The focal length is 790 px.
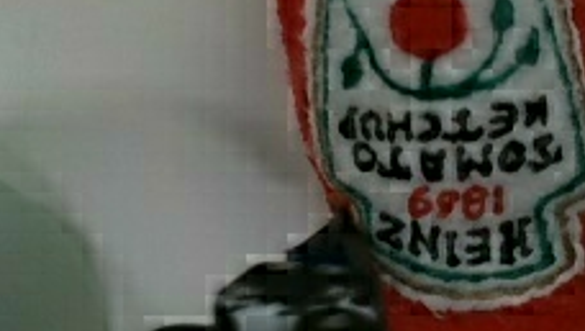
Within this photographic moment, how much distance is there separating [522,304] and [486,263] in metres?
0.011

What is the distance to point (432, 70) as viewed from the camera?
132 mm

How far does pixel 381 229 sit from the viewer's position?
143mm

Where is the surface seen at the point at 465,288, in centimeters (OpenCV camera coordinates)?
(3.2, 2.2, 14.5)

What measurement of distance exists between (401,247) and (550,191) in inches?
1.11

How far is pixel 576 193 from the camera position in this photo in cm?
13.9

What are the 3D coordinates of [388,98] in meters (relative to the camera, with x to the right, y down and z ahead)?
(0.017, -0.011, 0.135)

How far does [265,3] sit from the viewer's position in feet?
0.606

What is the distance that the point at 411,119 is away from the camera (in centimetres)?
13.5

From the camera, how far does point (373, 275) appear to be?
0.132 metres

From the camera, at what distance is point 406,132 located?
5.36 inches

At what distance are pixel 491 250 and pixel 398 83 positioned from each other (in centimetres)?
3.5

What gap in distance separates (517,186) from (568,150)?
0.011 metres

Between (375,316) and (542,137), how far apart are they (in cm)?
4.6

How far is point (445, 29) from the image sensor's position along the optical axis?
130 mm

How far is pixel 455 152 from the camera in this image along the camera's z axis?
0.448 ft

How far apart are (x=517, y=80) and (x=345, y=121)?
0.099 feet

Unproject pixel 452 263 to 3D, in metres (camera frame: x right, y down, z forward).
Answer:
(0.029, 0.018, 0.144)
